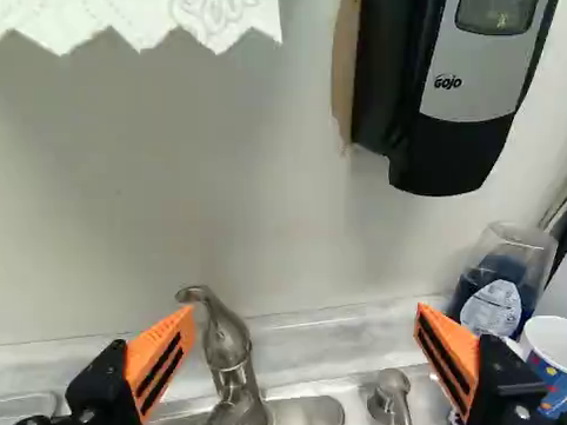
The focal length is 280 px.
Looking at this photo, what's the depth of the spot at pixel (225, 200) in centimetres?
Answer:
Approx. 32.0 cm.
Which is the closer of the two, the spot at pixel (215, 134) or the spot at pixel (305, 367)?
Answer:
The spot at pixel (215, 134).
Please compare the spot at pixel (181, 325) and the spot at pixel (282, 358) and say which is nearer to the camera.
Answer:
The spot at pixel (181, 325).
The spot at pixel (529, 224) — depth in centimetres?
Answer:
Approx. 36.6 cm.
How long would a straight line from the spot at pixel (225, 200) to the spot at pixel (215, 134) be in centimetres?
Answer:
Approx. 6.9 cm.
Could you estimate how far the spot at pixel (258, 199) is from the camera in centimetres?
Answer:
Approx. 32.3 cm.
